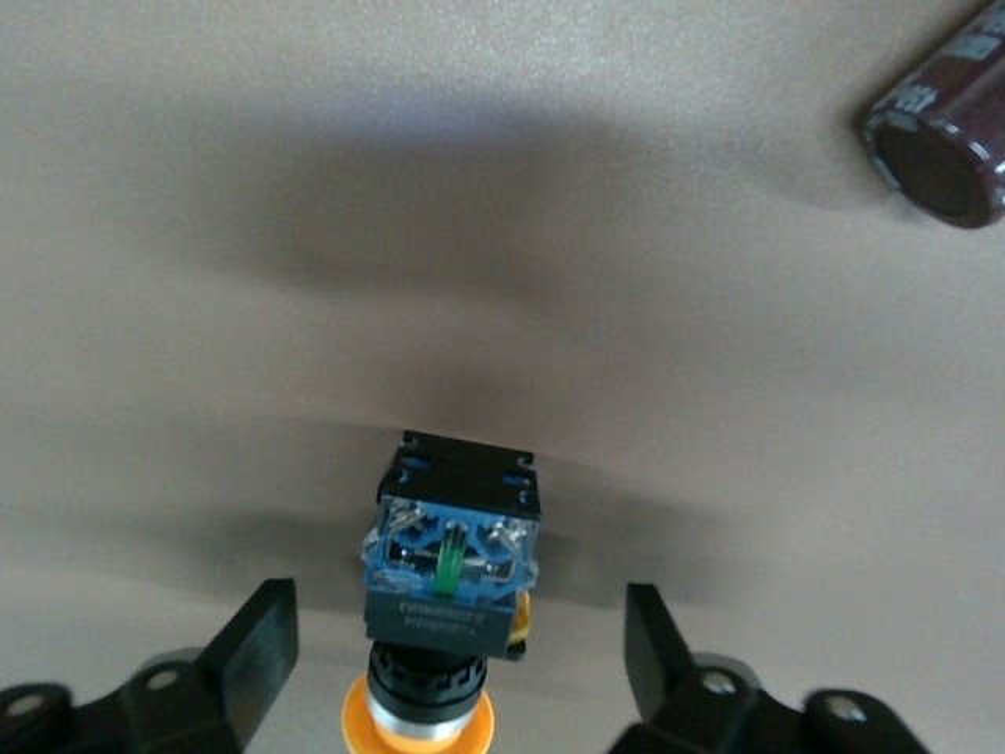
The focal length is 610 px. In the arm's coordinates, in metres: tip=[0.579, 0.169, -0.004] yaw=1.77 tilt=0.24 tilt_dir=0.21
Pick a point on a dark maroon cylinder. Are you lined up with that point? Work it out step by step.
Dark maroon cylinder: pixel (933, 134)
Going straight down, the gripper lands at: (466, 600)
Gap right in the picture ≈ 0.084 m
Gap up in the picture ≈ 0.116 m
Picture right, in the arm's axes = (cos(yaw), sin(yaw)) = (cos(1.77), sin(1.77)) = (-0.198, 0.980)
Picture up, in the arm's axes = (-sin(yaw), cos(yaw)) = (-0.980, -0.198)
Move = gap right × picture right + gap up × picture up = 0.084 × (-0.198, 0.980) + 0.116 × (-0.980, -0.198) = (-0.130, 0.059) m
New position = tip + move = (0.579, 0.169) + (-0.130, 0.059) = (0.449, 0.228) m
Length of the move = √((-0.130)² + 0.059²) = 0.143 m
Lined up (within 0.02 m)? 0.143 ≥ 0.02, so no
